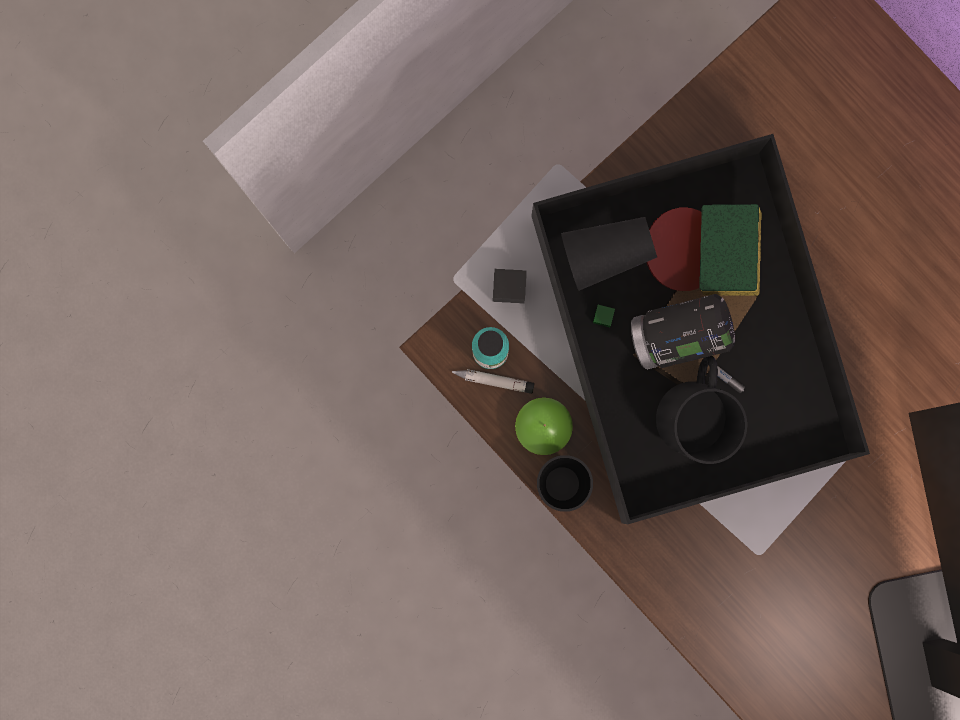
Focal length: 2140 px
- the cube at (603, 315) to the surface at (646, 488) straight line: 22 centimetres.
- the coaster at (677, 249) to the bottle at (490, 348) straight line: 26 centimetres.
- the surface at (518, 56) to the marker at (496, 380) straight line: 96 centimetres.
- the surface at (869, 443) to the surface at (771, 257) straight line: 26 centimetres.
